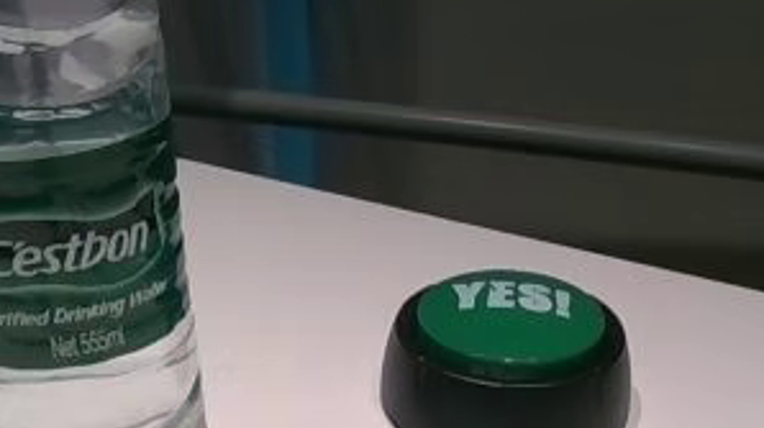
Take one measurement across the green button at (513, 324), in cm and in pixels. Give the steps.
Real size ≈ 6.2 cm
Edge pixels: (419, 324), (603, 324)
Size in the image = 603 - 419 = 184 px
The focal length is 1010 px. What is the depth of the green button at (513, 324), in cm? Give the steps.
Depth = focal length * real size / size in the image = 1010 * 6.2 / 184 = 34.0 cm
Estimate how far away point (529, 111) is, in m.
0.918
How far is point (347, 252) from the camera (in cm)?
47.5
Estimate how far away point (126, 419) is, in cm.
26.2
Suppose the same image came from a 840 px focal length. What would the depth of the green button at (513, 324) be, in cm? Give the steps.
Depth = focal length * real size / size in the image = 840 * 6.2 / 184 = 28.3 cm
